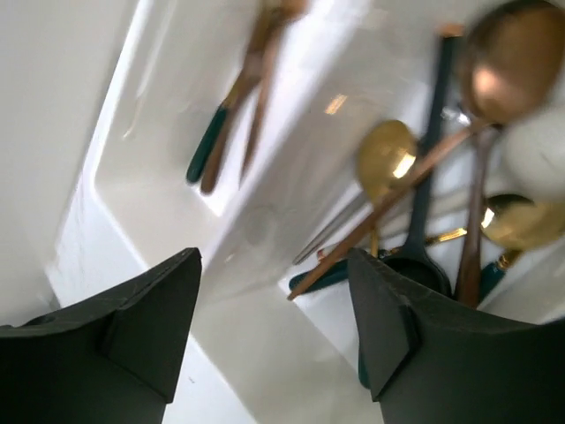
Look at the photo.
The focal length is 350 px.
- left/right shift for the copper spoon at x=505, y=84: 0.124 metres right
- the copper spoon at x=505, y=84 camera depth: 0.182 metres
